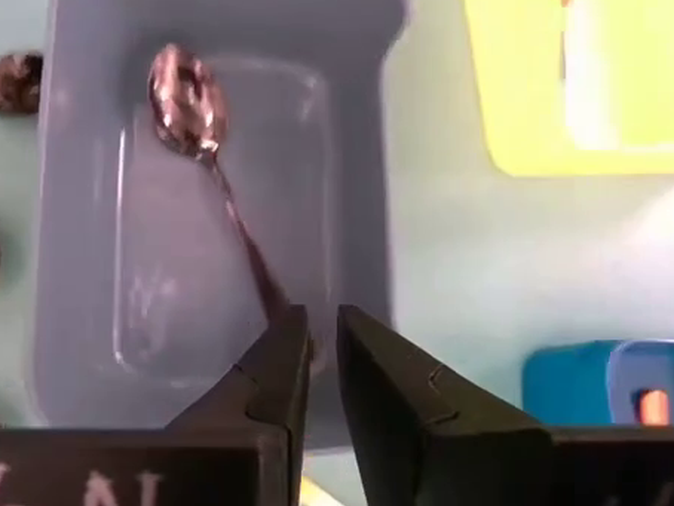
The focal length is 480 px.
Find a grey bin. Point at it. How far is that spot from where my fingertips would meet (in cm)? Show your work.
Where the fingertips would meet: at (334, 328), depth ≈ 10.9 cm
Grey bin: at (82, 207), depth ≈ 19.9 cm
Ahead = object depth − fingertip depth = 19.9 − 10.9 = 9.0 cm
Right of the fingertips ≈ -9.5 cm
Down from the fingertips ≈ -3.5 cm
Distance = √(ahead² + right² + down²) = √(9.0² + (-9.5)² + (-3.5)²) = 13.5 cm
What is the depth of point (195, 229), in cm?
24.8
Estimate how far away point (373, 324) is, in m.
0.094
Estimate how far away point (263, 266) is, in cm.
25.2
